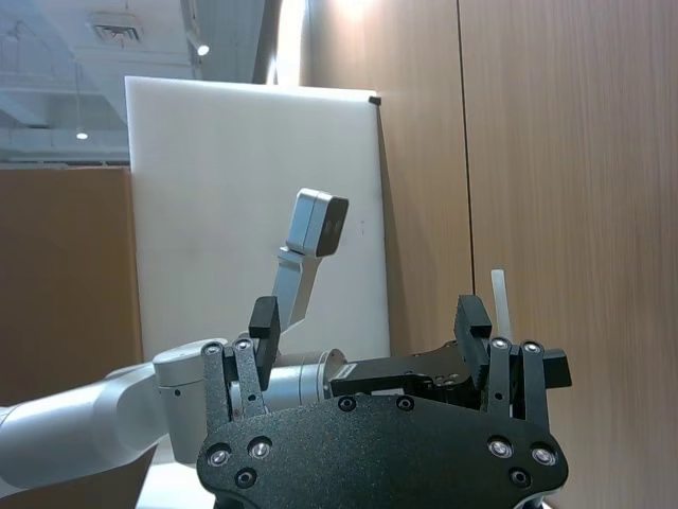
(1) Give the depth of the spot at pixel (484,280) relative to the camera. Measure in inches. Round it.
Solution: 24 inches
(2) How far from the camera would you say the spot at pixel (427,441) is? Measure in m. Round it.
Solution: 0.11 metres
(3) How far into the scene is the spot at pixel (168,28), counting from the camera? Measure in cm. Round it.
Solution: 284 centimetres
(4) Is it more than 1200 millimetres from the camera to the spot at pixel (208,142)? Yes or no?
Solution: No
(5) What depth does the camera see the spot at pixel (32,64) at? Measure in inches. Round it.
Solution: 125 inches
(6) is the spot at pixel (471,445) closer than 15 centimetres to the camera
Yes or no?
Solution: Yes
